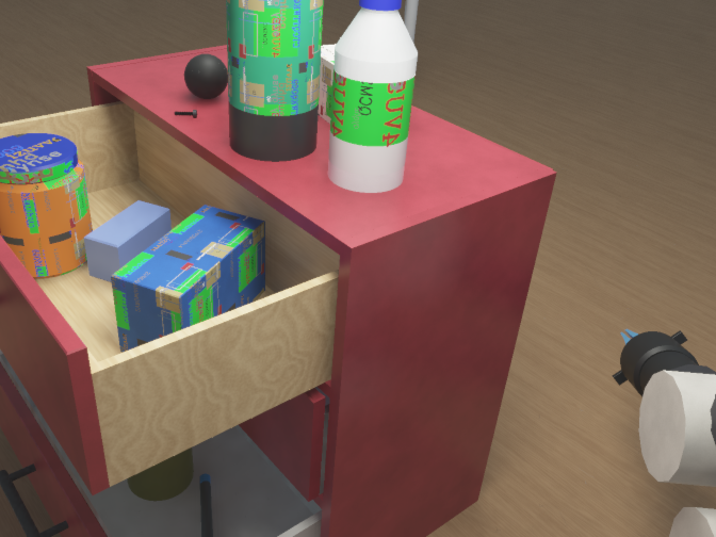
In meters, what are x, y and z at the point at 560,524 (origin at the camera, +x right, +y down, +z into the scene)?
(0.227, 0.287, 0.832)

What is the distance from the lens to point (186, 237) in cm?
60.5

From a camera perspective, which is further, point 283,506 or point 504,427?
point 504,427

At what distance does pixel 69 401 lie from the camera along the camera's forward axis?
1.436ft

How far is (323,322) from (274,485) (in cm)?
35.3

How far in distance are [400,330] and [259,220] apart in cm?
16.0

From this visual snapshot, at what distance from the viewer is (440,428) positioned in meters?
0.707

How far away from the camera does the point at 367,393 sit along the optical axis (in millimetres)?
595

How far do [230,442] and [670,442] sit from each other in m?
0.493

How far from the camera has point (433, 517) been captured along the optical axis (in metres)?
0.791

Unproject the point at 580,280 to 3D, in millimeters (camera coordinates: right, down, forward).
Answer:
(379, 21, 1268)

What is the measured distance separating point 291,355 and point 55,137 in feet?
1.047

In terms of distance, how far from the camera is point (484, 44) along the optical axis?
2.481 metres

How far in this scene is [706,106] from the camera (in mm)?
2090

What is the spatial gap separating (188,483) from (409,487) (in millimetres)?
258

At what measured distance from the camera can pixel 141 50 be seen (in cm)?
218.2

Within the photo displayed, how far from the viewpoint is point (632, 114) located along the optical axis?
1.991 meters

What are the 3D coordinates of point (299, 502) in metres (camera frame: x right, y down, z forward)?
(-0.064, 0.259, 0.810)

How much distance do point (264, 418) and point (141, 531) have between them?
0.221 meters
